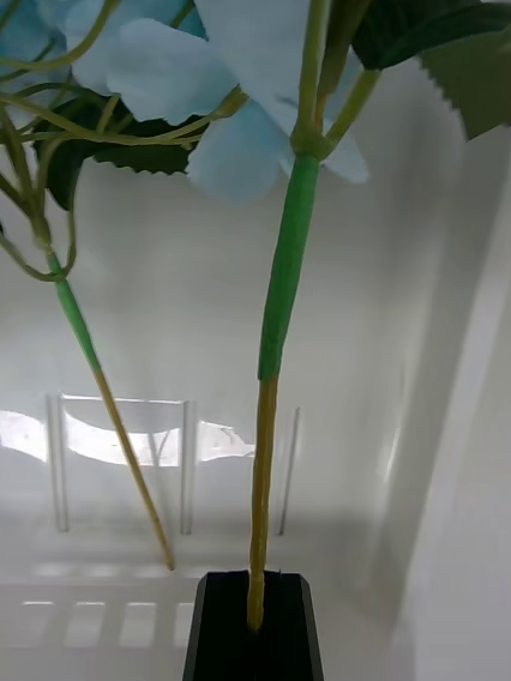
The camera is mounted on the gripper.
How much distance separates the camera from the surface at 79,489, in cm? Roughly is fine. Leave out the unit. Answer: 23
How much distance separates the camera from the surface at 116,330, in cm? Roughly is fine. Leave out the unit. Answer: 21
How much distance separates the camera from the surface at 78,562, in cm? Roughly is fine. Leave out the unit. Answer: 24
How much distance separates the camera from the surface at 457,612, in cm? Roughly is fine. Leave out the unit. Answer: 29
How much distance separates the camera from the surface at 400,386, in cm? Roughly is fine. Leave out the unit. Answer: 23
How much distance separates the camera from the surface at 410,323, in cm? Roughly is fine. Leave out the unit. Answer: 22
